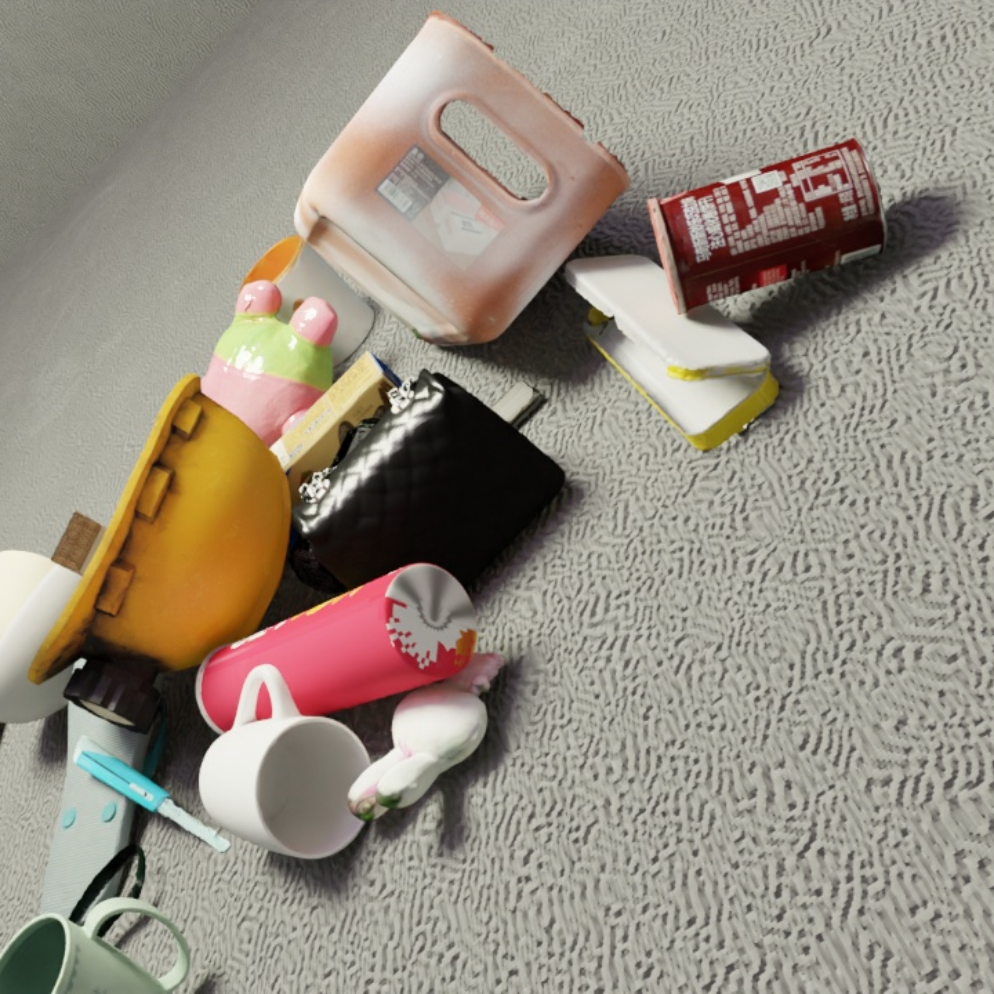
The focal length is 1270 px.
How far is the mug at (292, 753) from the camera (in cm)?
77.1
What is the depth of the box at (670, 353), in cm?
80.6
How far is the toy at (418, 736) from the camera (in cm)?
73.1
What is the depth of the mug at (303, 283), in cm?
120.1
